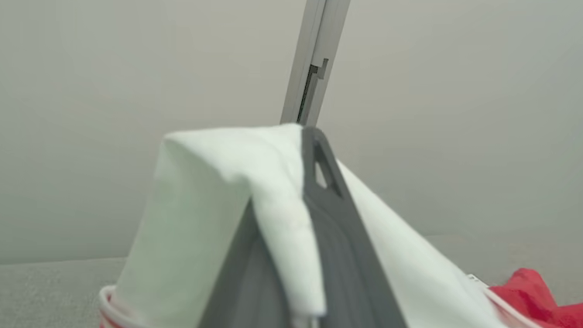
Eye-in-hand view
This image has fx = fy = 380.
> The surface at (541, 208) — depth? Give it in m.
Maybe 0.914 m.
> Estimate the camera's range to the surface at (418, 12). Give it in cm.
It's about 56.9 cm away.
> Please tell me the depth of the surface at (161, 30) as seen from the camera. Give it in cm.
Its depth is about 48.1 cm.
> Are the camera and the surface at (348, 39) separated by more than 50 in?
no
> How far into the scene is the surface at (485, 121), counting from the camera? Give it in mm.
It's 724 mm away.
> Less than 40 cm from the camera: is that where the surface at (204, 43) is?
no
